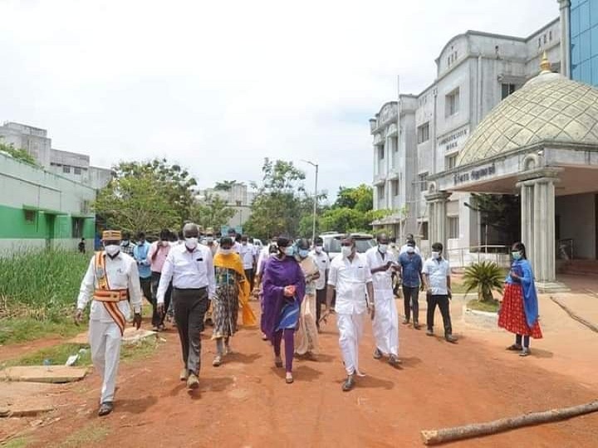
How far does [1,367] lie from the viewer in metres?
6.76

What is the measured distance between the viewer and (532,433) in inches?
177

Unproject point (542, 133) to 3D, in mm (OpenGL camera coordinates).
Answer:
(7380, 2728, -14766)

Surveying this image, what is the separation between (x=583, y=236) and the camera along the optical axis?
2042 cm

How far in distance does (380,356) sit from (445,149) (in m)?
22.5

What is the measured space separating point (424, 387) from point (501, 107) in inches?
575

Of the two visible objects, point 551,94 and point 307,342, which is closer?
point 307,342

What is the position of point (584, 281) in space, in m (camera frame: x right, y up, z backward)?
(9.11, -1.84, -15.58)

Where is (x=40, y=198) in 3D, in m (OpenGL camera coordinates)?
(-11.96, 1.17, -22.55)

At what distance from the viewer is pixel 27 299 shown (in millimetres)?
10039

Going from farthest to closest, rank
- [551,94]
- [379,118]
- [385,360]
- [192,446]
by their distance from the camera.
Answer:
[379,118], [551,94], [385,360], [192,446]

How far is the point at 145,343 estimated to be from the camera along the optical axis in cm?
782

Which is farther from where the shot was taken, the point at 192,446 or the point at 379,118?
the point at 379,118

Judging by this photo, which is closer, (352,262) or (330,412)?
(330,412)

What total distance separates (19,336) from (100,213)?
22.8 metres

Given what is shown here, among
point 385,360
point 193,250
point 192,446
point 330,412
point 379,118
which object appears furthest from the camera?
point 379,118

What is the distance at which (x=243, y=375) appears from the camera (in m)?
6.01

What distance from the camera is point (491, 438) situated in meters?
4.32

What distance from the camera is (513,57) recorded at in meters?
25.3

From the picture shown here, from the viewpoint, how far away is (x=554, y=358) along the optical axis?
25.2 feet

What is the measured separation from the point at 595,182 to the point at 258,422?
1702 centimetres

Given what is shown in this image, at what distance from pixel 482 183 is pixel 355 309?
1227 cm

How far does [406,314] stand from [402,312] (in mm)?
1779
